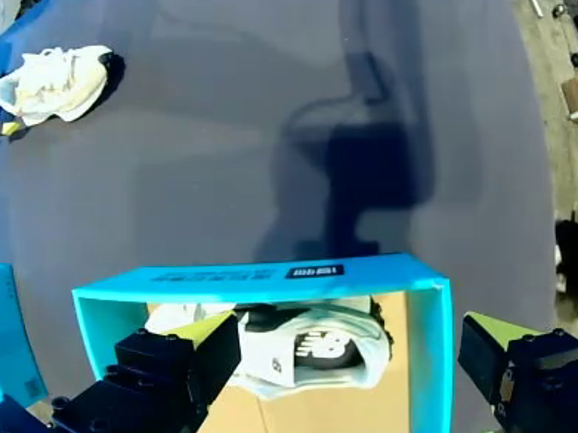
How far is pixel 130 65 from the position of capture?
16.28 inches

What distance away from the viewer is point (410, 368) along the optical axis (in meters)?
0.36

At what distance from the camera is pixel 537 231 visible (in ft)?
1.10

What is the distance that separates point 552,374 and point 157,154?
453 millimetres

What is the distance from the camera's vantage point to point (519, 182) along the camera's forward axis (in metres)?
0.34

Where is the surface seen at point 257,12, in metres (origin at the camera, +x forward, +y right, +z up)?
(0.383, -0.059, 0.290)

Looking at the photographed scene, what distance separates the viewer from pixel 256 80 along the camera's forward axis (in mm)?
384

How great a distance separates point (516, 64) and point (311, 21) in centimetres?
31.3

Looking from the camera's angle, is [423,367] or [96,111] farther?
[96,111]

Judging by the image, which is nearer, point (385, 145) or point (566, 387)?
point (566, 387)

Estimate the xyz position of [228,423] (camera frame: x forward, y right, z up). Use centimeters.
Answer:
(39.6, -10.8, -31.1)

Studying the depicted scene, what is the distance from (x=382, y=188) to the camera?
1.195ft

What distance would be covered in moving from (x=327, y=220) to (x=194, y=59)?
296mm

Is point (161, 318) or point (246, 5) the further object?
point (246, 5)

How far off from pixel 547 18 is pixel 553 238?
155.7 centimetres

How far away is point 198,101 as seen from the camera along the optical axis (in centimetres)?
39.6

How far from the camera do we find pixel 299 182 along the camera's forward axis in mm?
378

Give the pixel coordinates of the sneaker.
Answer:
[52, 82]
